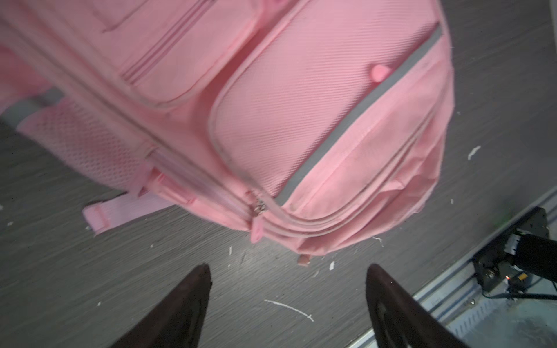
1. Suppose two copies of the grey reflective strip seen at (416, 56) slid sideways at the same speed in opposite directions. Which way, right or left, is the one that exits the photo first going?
Right.
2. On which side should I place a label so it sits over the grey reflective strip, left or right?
Right.
